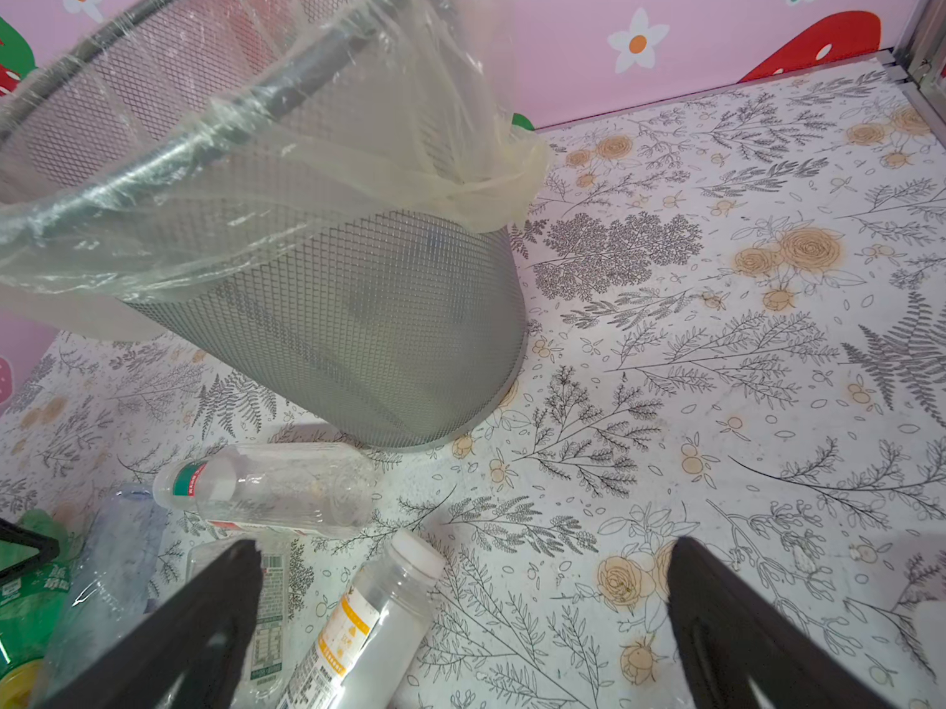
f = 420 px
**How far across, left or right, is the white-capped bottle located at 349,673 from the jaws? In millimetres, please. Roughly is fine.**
69 mm left

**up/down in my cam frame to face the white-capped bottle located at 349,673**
Down

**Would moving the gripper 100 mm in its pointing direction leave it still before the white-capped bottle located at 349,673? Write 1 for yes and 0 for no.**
0

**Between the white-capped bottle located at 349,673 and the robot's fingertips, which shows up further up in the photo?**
The robot's fingertips

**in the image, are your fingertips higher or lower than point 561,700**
Higher

